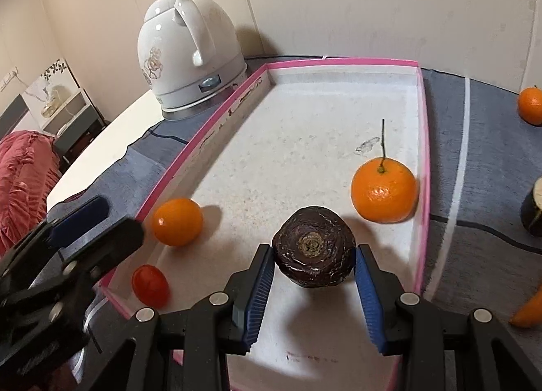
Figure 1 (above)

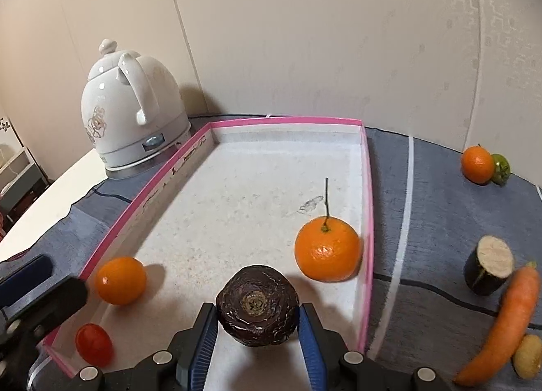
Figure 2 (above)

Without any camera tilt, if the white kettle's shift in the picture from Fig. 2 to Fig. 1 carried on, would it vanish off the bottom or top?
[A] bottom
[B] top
B
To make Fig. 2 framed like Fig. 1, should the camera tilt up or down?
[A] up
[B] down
B
